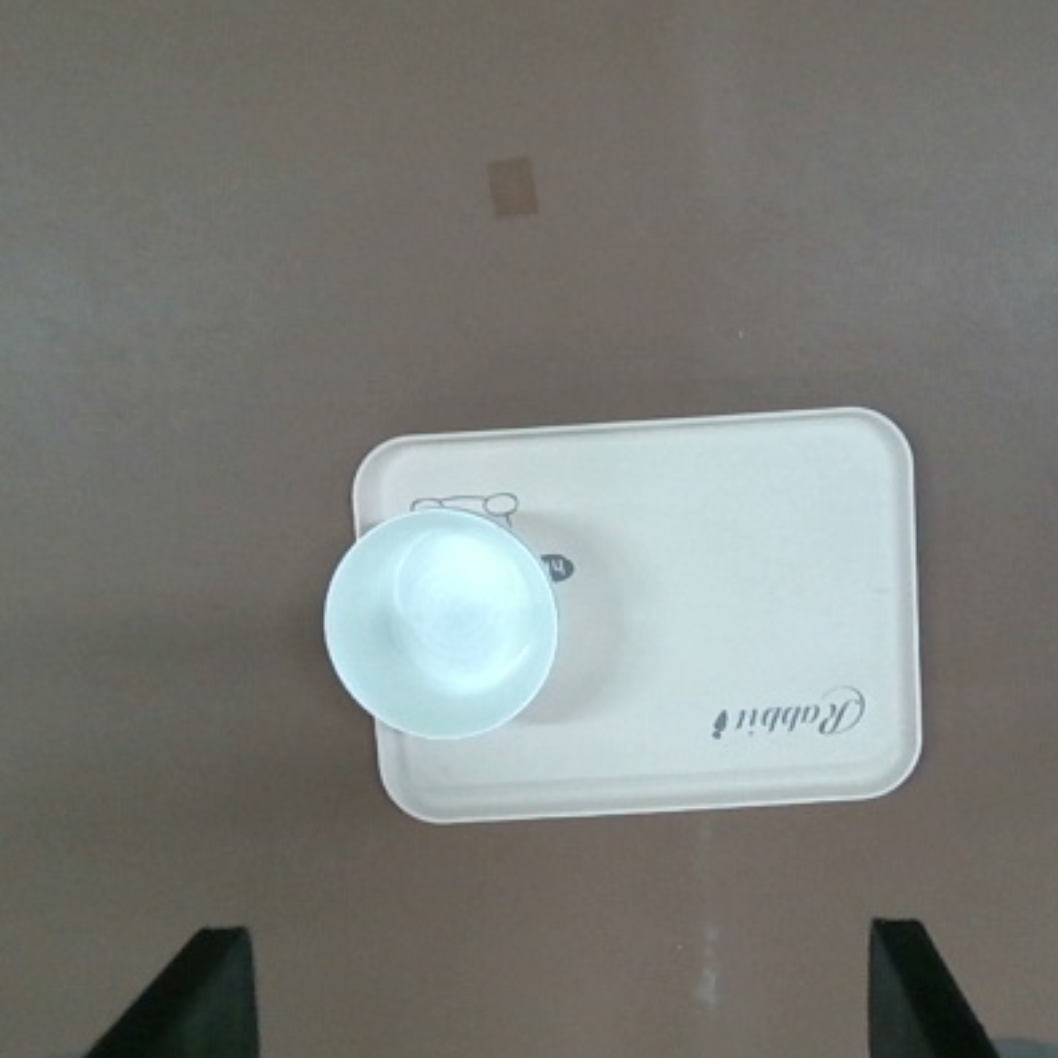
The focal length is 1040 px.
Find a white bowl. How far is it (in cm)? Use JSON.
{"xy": [443, 612], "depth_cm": 56.8}
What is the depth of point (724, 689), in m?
0.59
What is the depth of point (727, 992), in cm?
61.4
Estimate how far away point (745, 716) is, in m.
0.59
